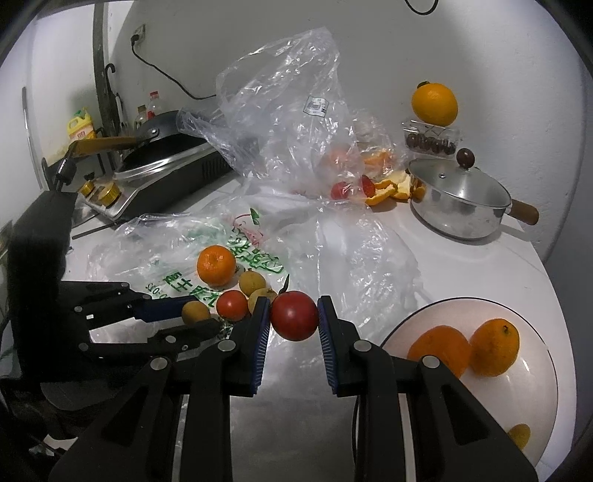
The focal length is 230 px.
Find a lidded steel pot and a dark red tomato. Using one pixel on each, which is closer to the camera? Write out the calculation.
Lidded steel pot: at (457, 207), depth ~ 21.8 cm
Dark red tomato: at (294, 315), depth ~ 10.7 cm
Comparison: 10.7 < 21.8
Answer: dark red tomato
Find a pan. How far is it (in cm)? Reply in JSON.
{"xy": [166, 125], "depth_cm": 42.7}
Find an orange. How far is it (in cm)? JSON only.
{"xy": [434, 104], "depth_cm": 29.6}
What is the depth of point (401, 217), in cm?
29.6
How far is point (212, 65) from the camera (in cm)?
51.7
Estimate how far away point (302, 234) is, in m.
0.221
